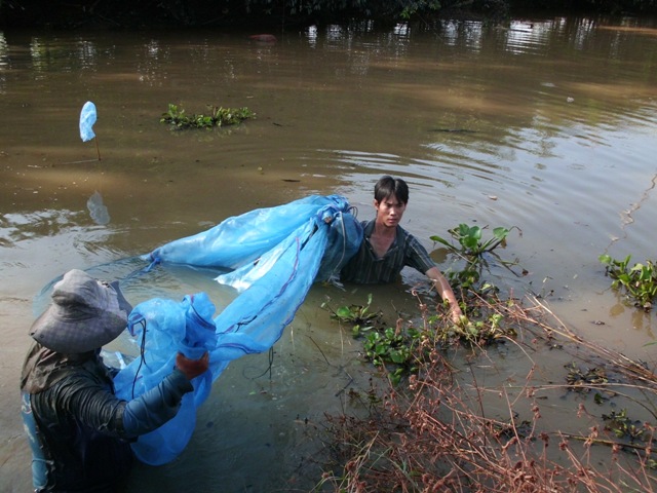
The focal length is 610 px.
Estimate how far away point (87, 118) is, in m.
5.066
